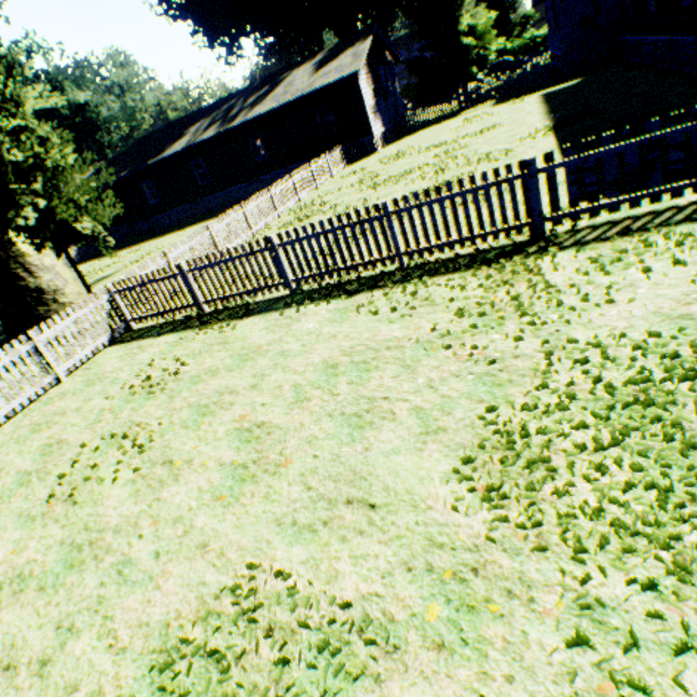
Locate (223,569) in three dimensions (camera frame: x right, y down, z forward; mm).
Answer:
(-1086, 1916, 3962)

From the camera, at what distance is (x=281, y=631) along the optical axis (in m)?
3.29

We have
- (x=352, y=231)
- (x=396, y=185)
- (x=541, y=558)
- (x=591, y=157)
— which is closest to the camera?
(x=541, y=558)

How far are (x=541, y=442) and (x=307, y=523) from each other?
2.15 metres

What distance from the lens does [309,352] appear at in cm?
734

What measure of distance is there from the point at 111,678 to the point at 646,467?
429cm

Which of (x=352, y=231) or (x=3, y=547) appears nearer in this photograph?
(x=3, y=547)

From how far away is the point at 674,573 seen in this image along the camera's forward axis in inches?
112

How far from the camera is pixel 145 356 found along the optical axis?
9916 mm

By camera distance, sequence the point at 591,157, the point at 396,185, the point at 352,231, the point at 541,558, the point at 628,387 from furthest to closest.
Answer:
the point at 396,185, the point at 352,231, the point at 591,157, the point at 628,387, the point at 541,558

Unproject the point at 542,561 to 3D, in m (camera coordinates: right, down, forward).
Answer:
(1.29, 1.43, 3.18)

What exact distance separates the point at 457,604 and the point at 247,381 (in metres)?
4.79

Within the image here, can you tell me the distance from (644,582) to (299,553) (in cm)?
241

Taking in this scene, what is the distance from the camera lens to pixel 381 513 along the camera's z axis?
398 cm

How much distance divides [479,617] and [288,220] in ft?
58.4

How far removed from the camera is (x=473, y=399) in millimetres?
4968

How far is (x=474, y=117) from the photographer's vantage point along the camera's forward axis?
28207 mm

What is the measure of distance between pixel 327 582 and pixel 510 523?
1440mm

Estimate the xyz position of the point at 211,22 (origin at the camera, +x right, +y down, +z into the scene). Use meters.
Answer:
(-10.37, -24.48, 36.08)

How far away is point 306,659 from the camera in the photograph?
120 inches

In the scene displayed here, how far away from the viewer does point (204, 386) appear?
296 inches

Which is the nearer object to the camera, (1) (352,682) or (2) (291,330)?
(1) (352,682)

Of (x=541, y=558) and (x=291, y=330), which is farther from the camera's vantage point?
(x=291, y=330)
